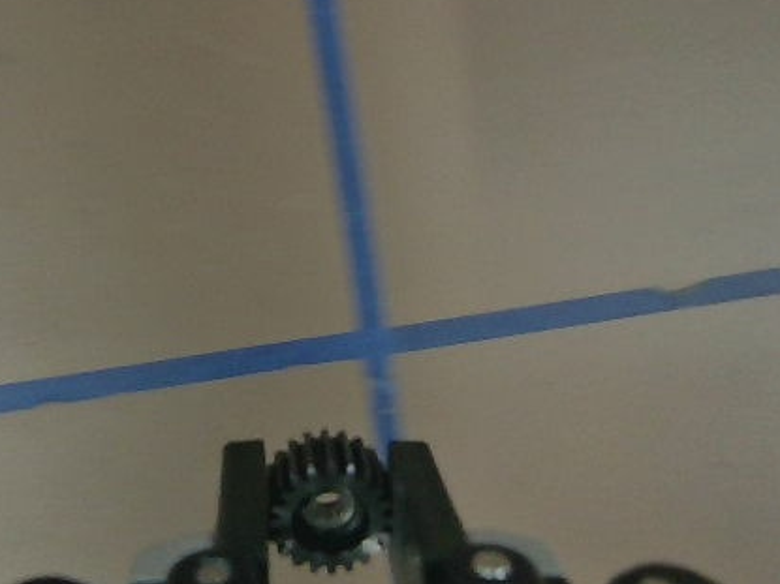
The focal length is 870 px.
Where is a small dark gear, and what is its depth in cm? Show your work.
Position in the image: (329, 491)
Endpoints: (327, 432), (332, 571)
Apparent span = √((332 − 327)² + (571 − 432)²) = 139 px
Physical span ≈ 2.2 cm
Depth = focal length × physical span ÷ apparent span = 870 × 2.2 ÷ 139 = 13.8 cm
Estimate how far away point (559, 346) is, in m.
0.314
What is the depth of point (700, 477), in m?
0.326
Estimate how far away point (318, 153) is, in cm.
29.7
